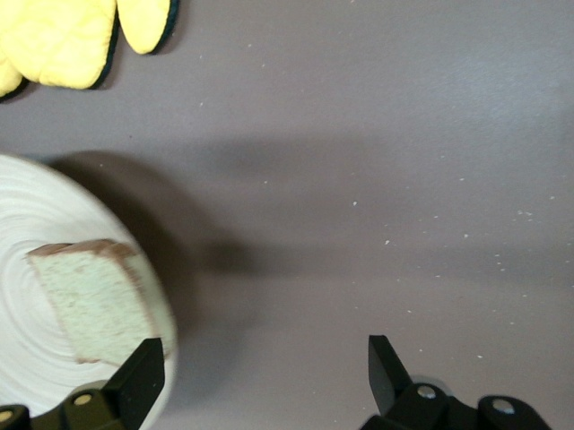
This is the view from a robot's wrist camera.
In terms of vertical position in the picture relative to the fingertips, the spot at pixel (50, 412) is further down.
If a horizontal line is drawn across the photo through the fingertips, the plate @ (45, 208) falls above it.
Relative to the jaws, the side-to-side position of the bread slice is 12.8 cm left.
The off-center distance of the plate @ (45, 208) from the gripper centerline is 20.5 cm left.
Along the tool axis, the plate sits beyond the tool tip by 15.0 cm.
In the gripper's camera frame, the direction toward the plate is up.
